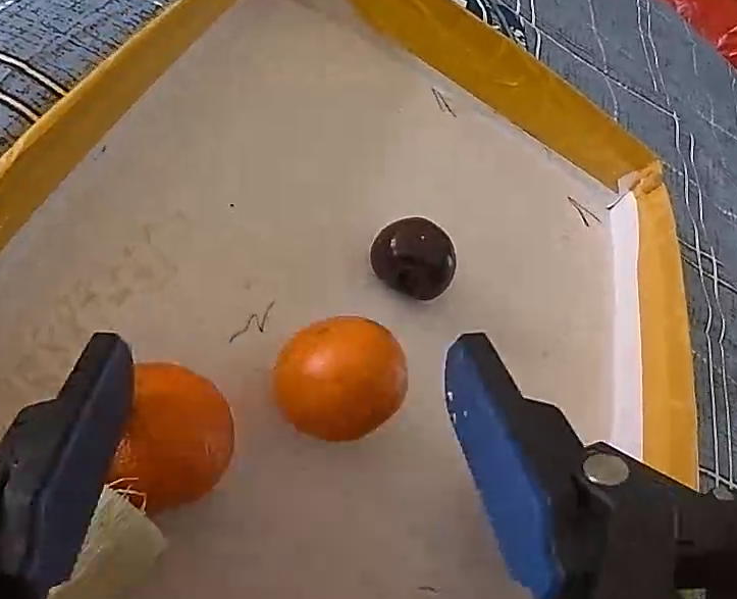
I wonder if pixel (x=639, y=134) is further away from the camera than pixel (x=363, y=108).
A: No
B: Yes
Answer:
B: Yes
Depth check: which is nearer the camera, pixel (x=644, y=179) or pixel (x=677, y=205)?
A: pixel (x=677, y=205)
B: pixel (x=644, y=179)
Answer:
B: pixel (x=644, y=179)
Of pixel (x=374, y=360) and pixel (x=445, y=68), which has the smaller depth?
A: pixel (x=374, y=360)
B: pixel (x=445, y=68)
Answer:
A: pixel (x=374, y=360)
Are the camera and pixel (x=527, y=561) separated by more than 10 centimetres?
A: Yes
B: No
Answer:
B: No
